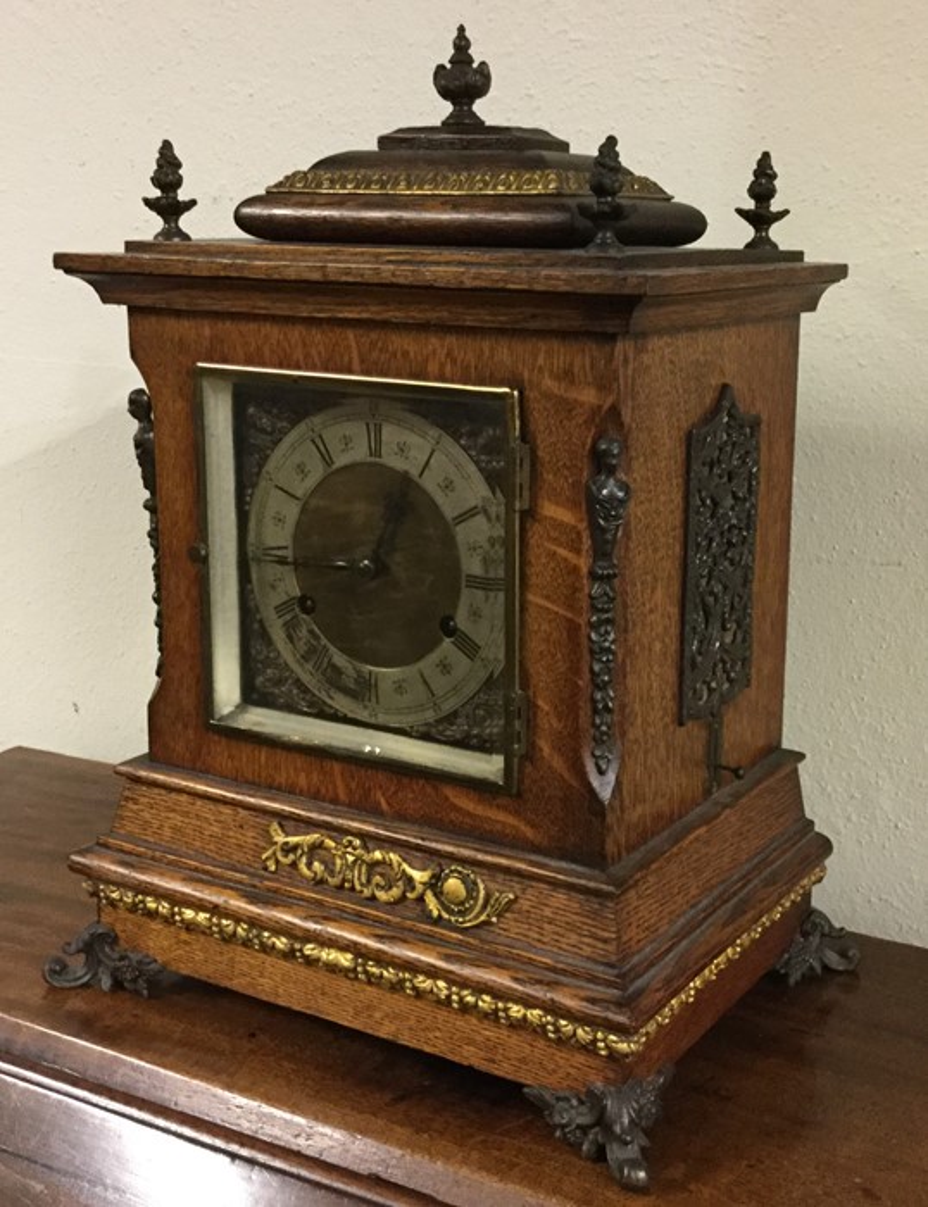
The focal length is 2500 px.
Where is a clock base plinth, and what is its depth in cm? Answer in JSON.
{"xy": [490, 964], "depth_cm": 101.0}
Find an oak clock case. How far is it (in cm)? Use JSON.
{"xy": [473, 616], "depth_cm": 101.3}
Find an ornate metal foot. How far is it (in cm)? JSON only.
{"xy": [608, 1123], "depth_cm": 98.5}
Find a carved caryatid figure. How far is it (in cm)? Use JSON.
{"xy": [604, 599], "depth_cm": 97.4}
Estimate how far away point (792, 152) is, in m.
1.18
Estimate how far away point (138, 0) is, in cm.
136.0
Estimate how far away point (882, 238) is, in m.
1.16
